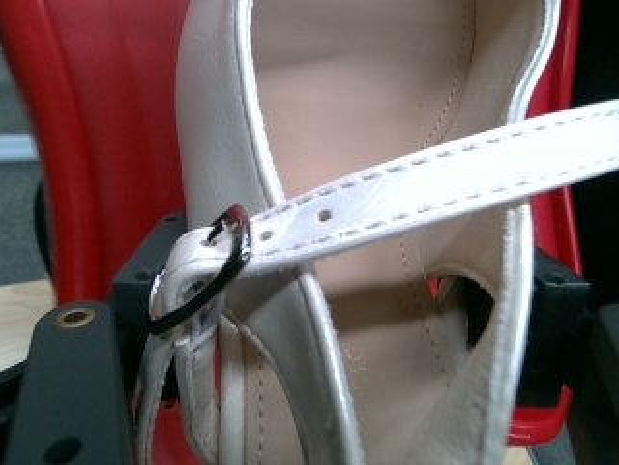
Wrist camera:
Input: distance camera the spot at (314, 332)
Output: 6.7 centimeters
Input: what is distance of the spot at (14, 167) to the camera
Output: 111.3 centimeters
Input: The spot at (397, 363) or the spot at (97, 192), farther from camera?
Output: the spot at (97, 192)
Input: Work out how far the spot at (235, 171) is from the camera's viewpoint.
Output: 7.4 centimeters
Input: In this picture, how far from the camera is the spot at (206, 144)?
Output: 7.9 centimeters
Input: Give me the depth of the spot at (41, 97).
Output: 11.0 centimeters
